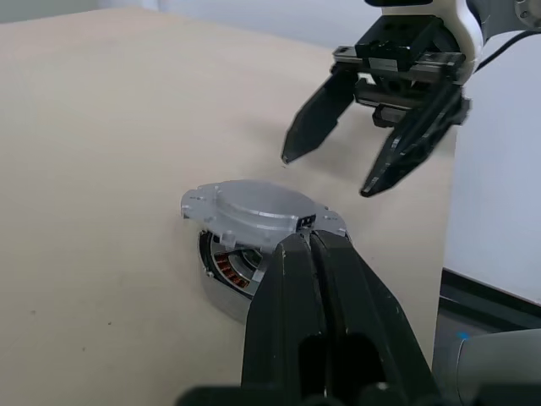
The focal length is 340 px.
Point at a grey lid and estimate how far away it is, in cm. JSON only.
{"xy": [252, 213], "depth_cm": 15.2}
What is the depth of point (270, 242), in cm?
14.7
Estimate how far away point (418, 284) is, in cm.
20.7
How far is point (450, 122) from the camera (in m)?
0.170
